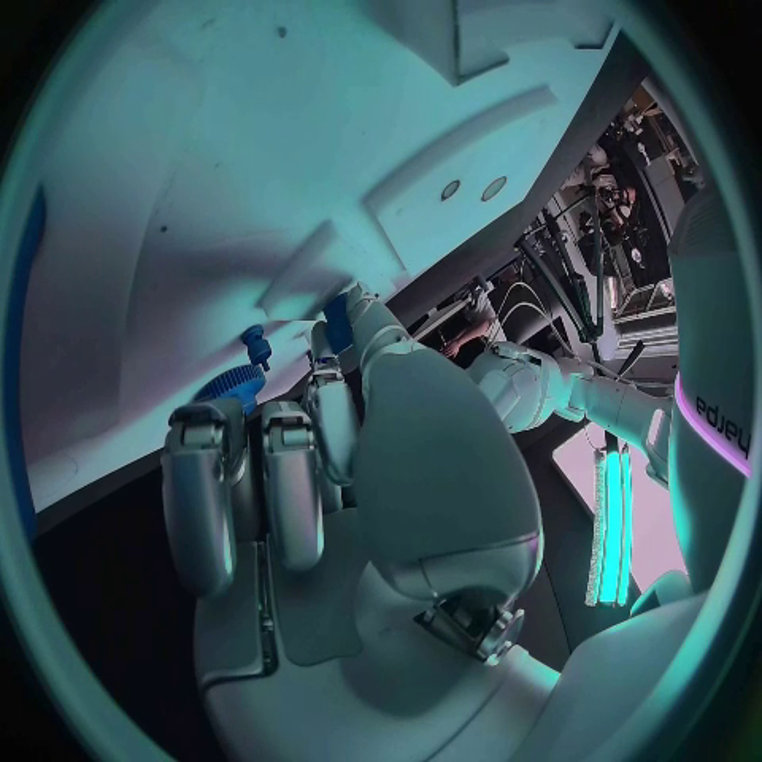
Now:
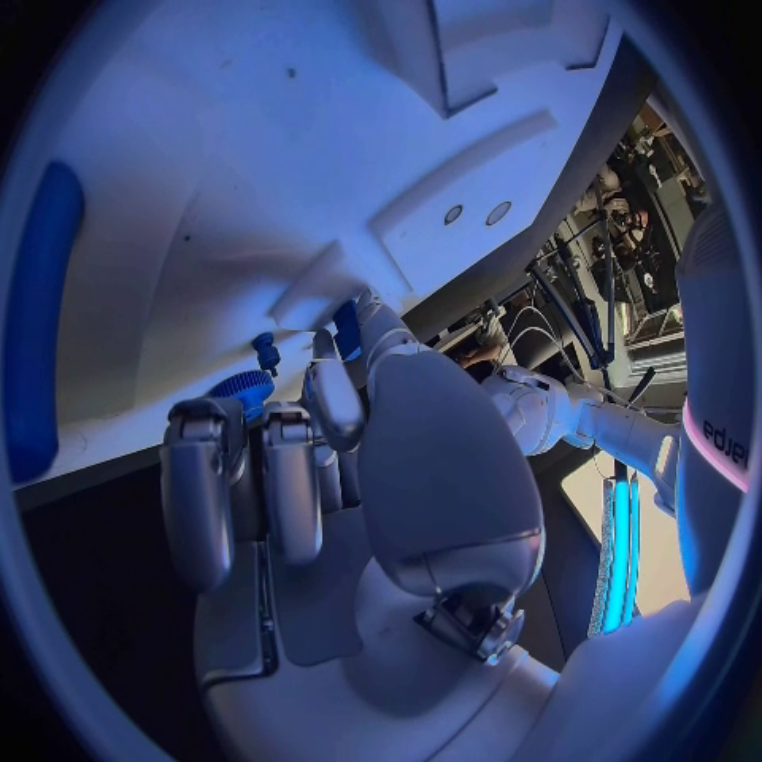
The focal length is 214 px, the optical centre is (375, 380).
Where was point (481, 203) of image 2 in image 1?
[478, 179]
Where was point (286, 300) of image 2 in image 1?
[275, 289]
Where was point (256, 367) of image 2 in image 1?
[246, 362]
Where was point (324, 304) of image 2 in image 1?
[315, 292]
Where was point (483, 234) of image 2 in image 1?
[477, 210]
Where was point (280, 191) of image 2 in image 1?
[266, 168]
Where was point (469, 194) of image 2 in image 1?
[467, 169]
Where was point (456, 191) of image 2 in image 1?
[454, 165]
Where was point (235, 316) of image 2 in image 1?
[221, 311]
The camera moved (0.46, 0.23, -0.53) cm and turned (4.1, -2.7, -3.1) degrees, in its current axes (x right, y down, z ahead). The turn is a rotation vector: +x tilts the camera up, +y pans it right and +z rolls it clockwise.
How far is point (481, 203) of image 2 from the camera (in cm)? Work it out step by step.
Same point in image 1: (478, 179)
Lens distortion: too large to triangulate
Depth by eye ≈ 10.1 cm
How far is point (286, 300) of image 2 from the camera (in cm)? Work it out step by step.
Same point in image 1: (275, 289)
Lens distortion: too large to triangulate
Depth by eye ≈ 10.2 cm
